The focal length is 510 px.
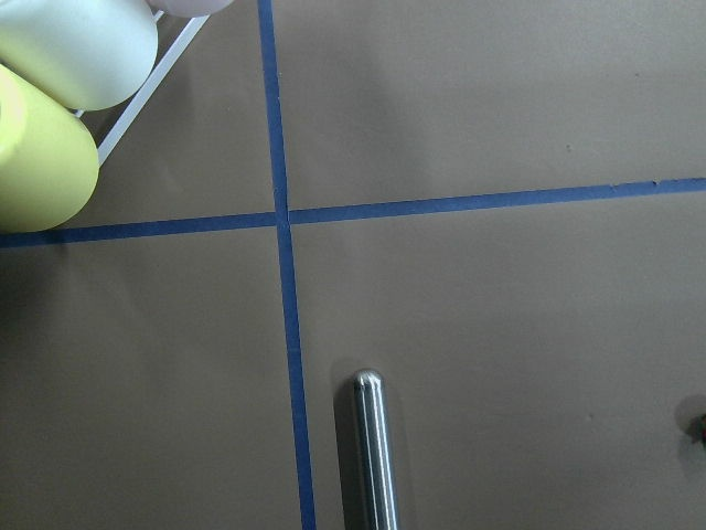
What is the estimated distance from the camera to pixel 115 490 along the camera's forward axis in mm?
356

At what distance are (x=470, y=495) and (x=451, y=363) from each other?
0.09 m

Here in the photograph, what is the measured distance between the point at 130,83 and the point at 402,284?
20.7cm

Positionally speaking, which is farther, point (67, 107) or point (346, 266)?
point (346, 266)

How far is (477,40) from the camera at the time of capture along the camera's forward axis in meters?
0.36

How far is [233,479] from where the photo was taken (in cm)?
35.8

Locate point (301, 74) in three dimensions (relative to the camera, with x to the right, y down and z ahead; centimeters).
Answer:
(-3.6, -13.5, 35.8)

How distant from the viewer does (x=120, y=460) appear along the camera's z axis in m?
0.36

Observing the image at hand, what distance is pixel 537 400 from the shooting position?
0.36 m

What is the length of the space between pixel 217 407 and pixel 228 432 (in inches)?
0.73

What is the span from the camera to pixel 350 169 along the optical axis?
35.9 centimetres

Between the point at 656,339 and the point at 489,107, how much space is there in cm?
20.2

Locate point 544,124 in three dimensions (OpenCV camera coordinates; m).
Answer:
(0.134, -0.101, 0.361)

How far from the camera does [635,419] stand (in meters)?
0.36

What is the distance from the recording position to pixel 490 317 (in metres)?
0.36

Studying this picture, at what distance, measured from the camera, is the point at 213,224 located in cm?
35.7

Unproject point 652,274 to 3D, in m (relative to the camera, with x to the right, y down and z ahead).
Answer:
(0.212, 0.005, 0.363)

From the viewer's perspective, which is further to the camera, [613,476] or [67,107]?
[613,476]

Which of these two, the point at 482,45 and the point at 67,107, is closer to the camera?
the point at 67,107

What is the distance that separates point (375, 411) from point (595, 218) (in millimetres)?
205

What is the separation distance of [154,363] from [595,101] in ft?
1.18
